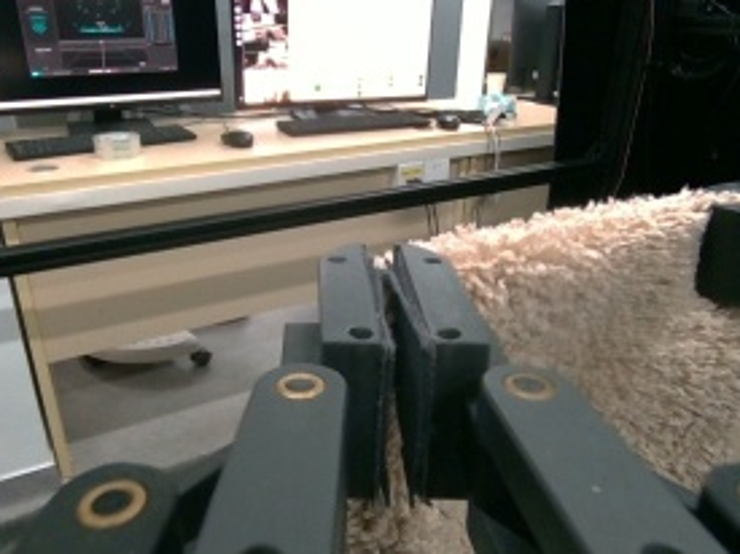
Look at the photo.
- From where this photo was taken, how far away is the spot at pixel (566, 431) in m?
= 0.06
- Depth to the wooden desk near (289, 162), please. Measure in m.
= 1.34
- how far apart the wooden desk near (289, 162) and the spot at pixel (125, 208)
Measure in m.
= 0.38
- Let me know the depth of the black horizontal bar near (154, 243). Measure in m.
= 0.93
